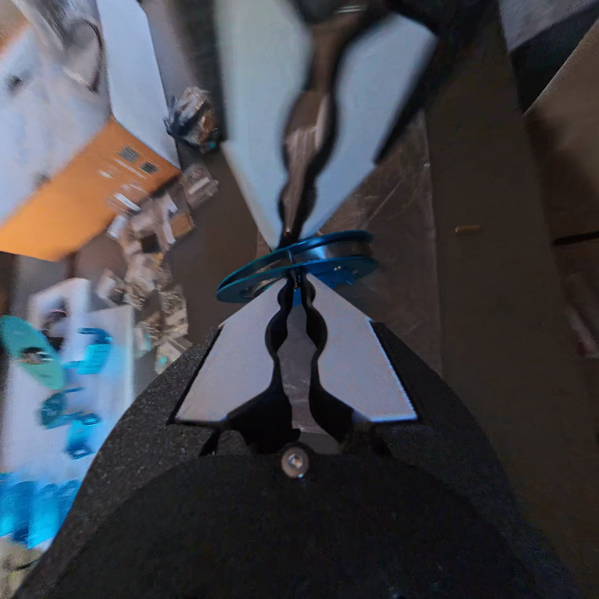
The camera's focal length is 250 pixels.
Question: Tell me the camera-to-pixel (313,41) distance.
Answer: 28.1 centimeters.

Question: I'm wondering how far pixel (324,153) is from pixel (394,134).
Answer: 2.8 centimeters.

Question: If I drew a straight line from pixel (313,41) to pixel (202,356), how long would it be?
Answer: 36.9 centimeters.

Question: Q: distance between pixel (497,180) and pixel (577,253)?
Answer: 7.9 centimeters.

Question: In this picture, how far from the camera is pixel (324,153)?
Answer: 10.6 centimeters.

